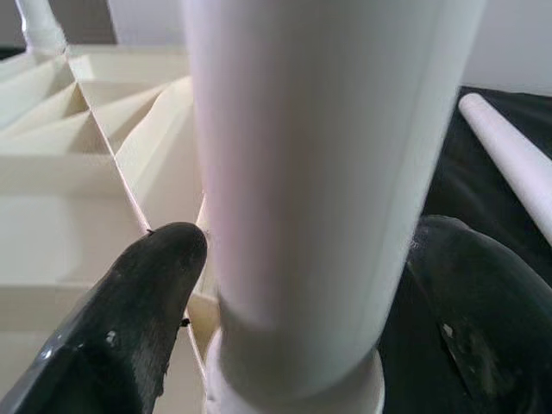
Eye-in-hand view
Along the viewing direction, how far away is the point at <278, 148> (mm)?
50 millimetres
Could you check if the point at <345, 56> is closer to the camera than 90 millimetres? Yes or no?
yes
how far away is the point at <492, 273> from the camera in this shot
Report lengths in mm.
68 millimetres
